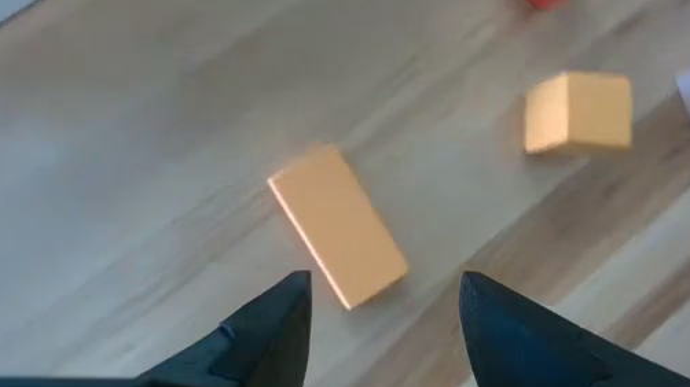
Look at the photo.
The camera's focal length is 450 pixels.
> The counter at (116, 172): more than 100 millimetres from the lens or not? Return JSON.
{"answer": true}
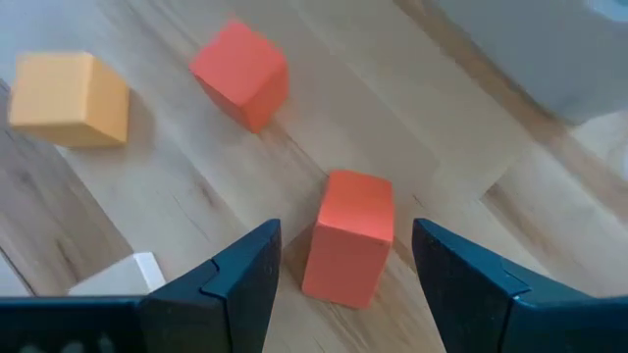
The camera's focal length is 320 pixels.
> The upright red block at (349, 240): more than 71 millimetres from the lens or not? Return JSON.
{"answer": true}
